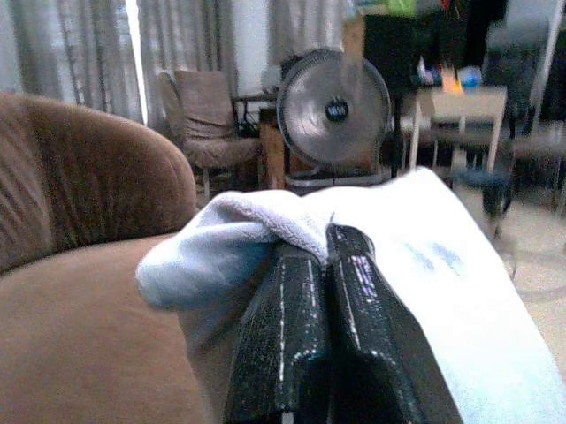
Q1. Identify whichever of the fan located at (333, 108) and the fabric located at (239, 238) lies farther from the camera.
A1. fan

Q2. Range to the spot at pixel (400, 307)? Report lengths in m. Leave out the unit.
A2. 0.066

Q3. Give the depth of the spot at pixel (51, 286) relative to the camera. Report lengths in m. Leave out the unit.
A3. 0.554

